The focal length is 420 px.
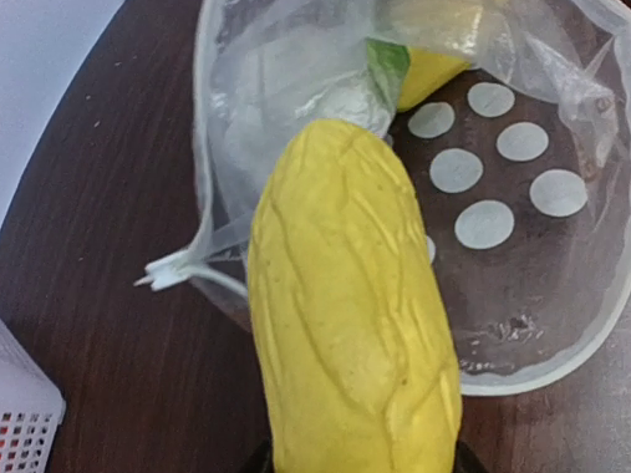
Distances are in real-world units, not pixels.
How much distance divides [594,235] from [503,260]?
0.168 ft

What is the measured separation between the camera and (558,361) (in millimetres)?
163

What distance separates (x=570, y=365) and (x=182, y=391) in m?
0.216

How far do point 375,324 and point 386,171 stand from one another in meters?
0.045

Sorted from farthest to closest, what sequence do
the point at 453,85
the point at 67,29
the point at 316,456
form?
the point at 67,29, the point at 453,85, the point at 316,456

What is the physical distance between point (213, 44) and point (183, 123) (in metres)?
0.248

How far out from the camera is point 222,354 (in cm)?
23.7

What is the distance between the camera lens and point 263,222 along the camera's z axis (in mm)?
98

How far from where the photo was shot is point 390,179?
0.344 feet

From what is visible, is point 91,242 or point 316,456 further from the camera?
point 91,242

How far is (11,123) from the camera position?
0.489m

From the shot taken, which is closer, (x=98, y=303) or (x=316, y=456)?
(x=316, y=456)

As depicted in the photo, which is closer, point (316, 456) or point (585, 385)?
point (316, 456)

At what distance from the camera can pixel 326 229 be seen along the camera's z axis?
0.290 ft

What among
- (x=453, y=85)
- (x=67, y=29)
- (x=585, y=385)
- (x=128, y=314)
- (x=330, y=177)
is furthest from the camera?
(x=67, y=29)

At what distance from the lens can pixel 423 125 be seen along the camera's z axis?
249 millimetres

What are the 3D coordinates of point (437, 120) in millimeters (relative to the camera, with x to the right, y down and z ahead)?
(75, -73, 246)

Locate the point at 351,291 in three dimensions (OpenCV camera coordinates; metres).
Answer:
(0.007, 0.011, 0.080)

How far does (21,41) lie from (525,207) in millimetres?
688

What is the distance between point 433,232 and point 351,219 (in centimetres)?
13.8

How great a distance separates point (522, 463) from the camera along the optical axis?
0.500ft

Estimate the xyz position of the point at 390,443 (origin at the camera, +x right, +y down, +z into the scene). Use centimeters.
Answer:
(1.2, 3.6, 6.6)

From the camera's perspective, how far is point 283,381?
0.253ft
